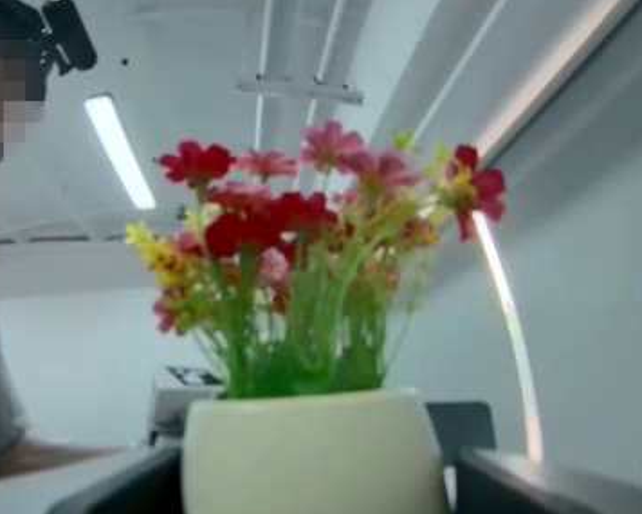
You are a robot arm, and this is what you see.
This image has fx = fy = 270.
Prompt: Does the pot at 318,509 fall at a range of less than 0.1 m from the camera? Return JSON.
Response: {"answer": true}

Prompt: Does the point at 127,296 fall at a range of less than 2 m from the camera? Return JSON.
Response: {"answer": false}

Prompt: Does the point at 123,368 fall at a range of less than 1 m from the camera? Return JSON.
Response: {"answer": false}

Prompt: Does the point at 119,312 fall at a range of less than 1 m from the camera? Return JSON.
Response: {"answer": false}

Prompt: Does the point at 107,249 fall at a range of less than 5 m from the camera? Return JSON.
Response: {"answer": true}

